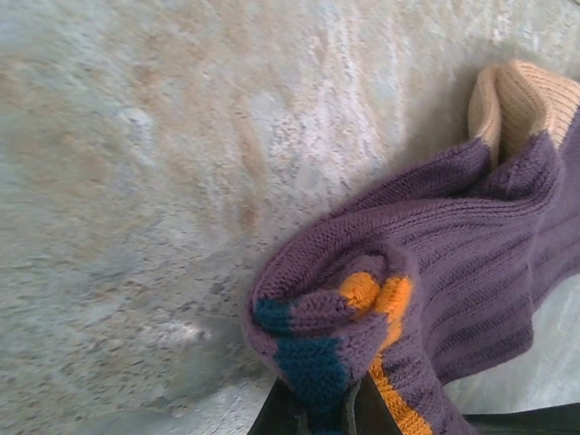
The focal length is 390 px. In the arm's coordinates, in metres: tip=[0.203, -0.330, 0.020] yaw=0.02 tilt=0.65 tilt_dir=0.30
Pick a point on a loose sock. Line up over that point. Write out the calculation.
Loose sock: at (478, 246)
Spot straight below the gripper: (292, 346)
Offset right in the image ≈ 0.053 m
Offset up in the image ≈ 0.022 m
Image right, in the arm's axes = (cos(yaw), sin(yaw)) = (cos(0.02), sin(0.02)) = (1.000, 0.020)
Image up, in the arm's axes = (-sin(yaw), cos(yaw)) = (-0.020, 1.000)
Move = offset right × image right + offset up × image up = 0.053 × (1.000, 0.020) + 0.022 × (-0.020, 1.000) = (0.053, 0.023) m
Goal = tip + move = (0.203, -0.330) + (0.053, 0.023) = (0.256, -0.307) m
Length of the move = √(0.053² + 0.023²) = 0.058 m
Lined up to begin with (within 0.02 m)? 0.058 ≥ 0.02, so no
